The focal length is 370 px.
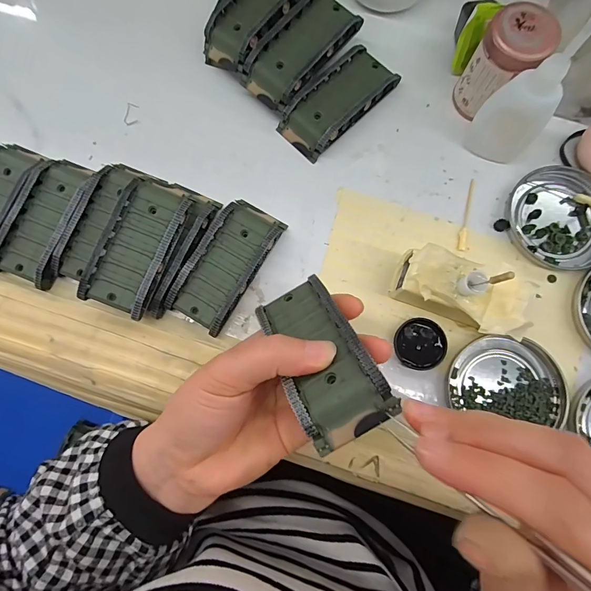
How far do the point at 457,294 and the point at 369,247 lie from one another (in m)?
0.072

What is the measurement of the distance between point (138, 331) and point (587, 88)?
14.91 inches

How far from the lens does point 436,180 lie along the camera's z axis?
29.3 centimetres

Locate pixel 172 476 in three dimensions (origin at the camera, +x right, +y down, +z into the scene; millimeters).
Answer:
(-65, 96, 198)

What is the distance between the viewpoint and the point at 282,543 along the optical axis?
283 millimetres

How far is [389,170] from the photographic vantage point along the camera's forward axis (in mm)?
294

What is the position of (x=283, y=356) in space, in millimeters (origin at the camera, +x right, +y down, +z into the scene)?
(-6, 29, 178)

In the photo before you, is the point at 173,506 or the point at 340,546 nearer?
the point at 173,506

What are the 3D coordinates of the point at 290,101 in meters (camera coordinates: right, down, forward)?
(-0.004, -0.148, 0.286)

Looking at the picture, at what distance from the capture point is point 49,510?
211 mm

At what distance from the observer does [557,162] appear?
293 mm

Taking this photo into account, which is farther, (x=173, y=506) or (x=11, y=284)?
(x=11, y=284)

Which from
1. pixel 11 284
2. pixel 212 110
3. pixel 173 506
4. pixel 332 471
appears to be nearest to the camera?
pixel 173 506

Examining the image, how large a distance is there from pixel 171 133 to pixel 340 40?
151 millimetres

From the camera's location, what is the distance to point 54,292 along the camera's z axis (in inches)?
11.05

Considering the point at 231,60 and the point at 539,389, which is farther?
the point at 231,60

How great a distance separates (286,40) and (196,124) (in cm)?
9.4

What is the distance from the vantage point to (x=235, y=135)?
30.7 cm

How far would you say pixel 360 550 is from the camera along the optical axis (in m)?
0.285

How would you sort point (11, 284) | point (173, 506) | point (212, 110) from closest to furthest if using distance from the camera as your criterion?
1. point (173, 506)
2. point (11, 284)
3. point (212, 110)

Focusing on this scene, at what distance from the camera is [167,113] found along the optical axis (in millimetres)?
308

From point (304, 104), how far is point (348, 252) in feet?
0.397

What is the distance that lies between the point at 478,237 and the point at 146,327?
25.6cm
